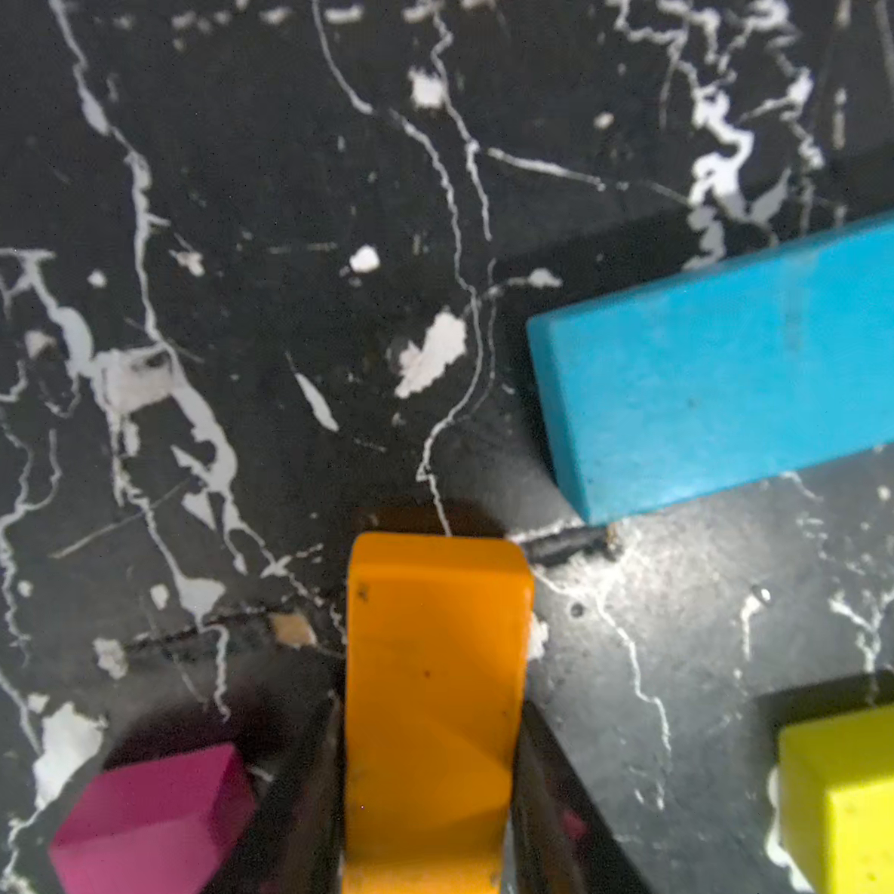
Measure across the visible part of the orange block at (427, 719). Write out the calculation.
Real size ≈ 2.7 cm
Edge pixels: (344, 718), (519, 722)
Size in pixels = √((519 − 344)² + (722 − 718)²) = 175 px
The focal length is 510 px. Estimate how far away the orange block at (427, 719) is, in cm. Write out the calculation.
Depth = focal length × real size ÷ size in pixels = 510 × 2.7 ÷ 175 = 7.9 cm
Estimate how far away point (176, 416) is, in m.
0.083
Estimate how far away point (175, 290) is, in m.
0.078
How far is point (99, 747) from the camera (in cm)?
9.6
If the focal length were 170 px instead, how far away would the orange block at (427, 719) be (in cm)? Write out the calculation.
Depth = focal length × real size ÷ size in pixels = 170 × 2.7 ÷ 175 = 2.6 cm
